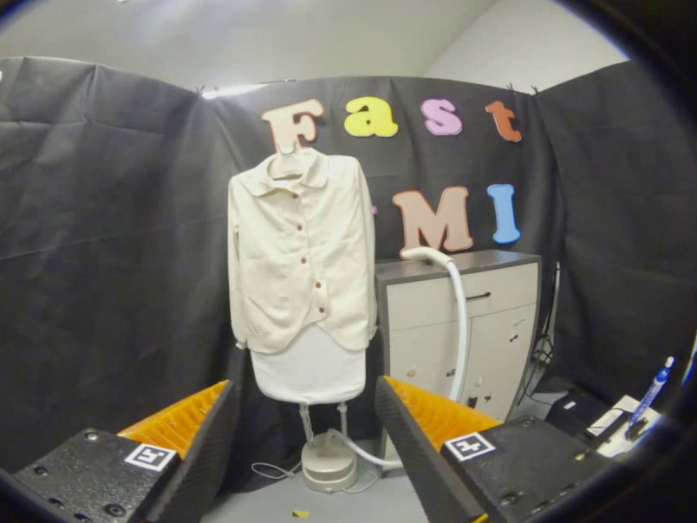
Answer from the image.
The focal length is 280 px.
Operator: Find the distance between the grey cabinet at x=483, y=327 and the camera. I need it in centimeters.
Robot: 76.2 cm or so.
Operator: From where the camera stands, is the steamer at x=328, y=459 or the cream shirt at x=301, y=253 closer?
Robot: the cream shirt
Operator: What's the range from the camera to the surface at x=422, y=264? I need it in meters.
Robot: The camera is 0.916 m from the surface at x=422, y=264.
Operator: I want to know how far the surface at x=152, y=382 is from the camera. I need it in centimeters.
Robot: Maybe 58.4 cm.
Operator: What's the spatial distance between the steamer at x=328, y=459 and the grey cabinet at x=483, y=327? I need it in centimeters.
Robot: About 82.4 cm.
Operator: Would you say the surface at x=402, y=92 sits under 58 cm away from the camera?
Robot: No.
